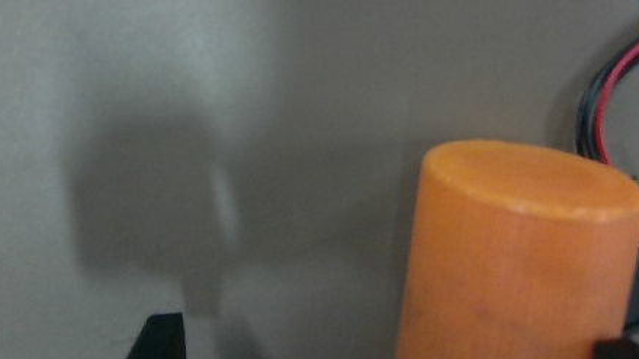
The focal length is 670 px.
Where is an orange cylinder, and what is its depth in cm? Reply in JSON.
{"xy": [526, 233], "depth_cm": 12.1}
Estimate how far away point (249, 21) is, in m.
0.152
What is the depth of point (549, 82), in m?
0.163
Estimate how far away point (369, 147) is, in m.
0.161
